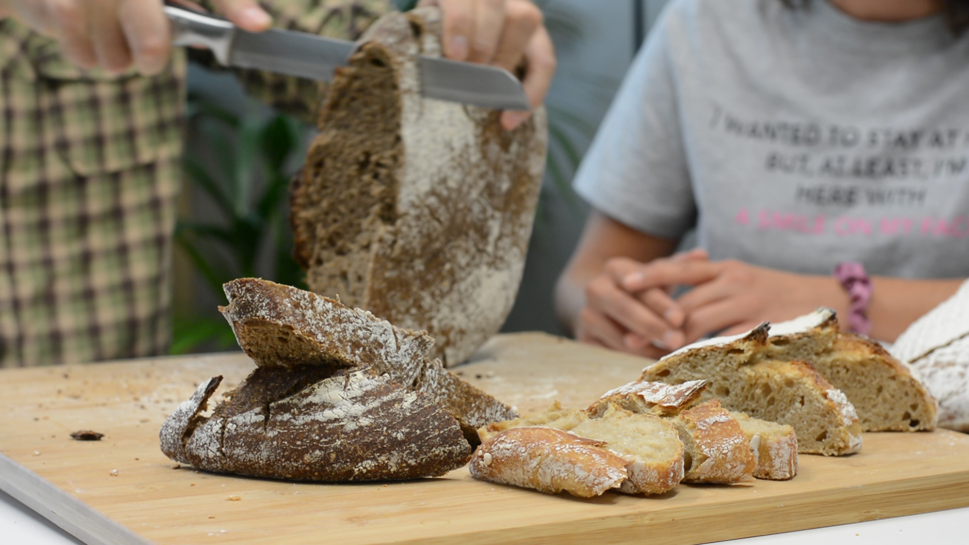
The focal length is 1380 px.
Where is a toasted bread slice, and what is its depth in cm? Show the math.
Pixel: (766, 389)
Edge pixels: (678, 350), (860, 432)
Size in the image = √((860 − 678)² + (432 − 350)²) = 200 px
Actual size ≈ 12.4 cm
Depth = focal length × actual size ÷ size in the image = 1380 × 12.4 ÷ 200 = 85.6 cm
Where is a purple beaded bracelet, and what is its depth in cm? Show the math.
Pixel: (856, 294)
Edge pixels: (850, 263), (863, 334)
Size in the image = √((863 − 850)² + (334 − 263)²) = 72 px
Actual size ≈ 6.1 cm
Depth = focal length × actual size ÷ size in the image = 1380 × 6.1 ÷ 72 = 116.9 cm
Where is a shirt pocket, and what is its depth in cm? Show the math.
Pixel: (111, 115)
Edge pixels: (40, 108), (181, 123)
Size in the image = √((181 − 40)² + (123 − 108)²) = 142 px
Actual size ≈ 12.6 cm
Depth = focal length × actual size ÷ size in the image = 1380 × 12.6 ÷ 142 = 122.5 cm
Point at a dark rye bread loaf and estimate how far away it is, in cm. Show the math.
Pixel: (416, 194)
Edge pixels: (375, 25), (456, 363)
Size in the image = √((456 − 375)² + (363 − 25)²) = 348 px
Actual size ≈ 26.8 cm
Depth = focal length × actual size ÷ size in the image = 1380 × 26.8 ÷ 348 = 106.3 cm
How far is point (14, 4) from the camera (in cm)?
102.2
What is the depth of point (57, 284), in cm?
121.3
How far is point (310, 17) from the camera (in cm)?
124.6
